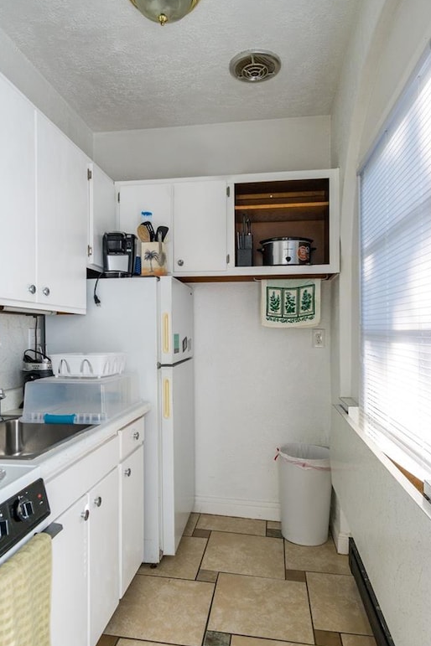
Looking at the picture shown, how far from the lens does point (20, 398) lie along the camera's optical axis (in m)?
2.09

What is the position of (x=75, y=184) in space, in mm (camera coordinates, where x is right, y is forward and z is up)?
(-711, 2087, 701)

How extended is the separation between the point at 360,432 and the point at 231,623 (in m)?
1.06

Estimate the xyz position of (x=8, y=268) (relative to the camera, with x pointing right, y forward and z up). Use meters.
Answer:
(-0.78, 1.53, 0.20)

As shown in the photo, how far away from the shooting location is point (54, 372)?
6.74 feet

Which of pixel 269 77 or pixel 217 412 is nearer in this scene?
pixel 269 77

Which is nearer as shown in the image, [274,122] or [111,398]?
[111,398]

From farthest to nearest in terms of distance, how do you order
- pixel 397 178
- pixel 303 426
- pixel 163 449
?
pixel 303 426
pixel 163 449
pixel 397 178

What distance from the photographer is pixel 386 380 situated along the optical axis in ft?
5.54

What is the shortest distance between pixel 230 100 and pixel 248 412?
6.75 feet

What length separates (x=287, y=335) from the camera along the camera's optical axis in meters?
2.84

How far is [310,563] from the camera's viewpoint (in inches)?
90.6

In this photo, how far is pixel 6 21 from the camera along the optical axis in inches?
76.5

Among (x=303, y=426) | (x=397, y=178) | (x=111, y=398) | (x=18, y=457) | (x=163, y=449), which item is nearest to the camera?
(x=18, y=457)

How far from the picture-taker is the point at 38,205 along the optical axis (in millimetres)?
1730

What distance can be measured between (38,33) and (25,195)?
0.98 metres

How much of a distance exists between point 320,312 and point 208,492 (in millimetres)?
1506

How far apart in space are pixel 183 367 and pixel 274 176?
1.27 metres

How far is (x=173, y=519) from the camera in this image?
7.35 feet

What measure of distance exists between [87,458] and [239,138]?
7.68 ft

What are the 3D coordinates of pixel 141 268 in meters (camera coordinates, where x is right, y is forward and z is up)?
(-0.44, 2.41, 0.32)

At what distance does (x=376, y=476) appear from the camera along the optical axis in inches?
55.4

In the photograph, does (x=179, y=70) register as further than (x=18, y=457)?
Yes
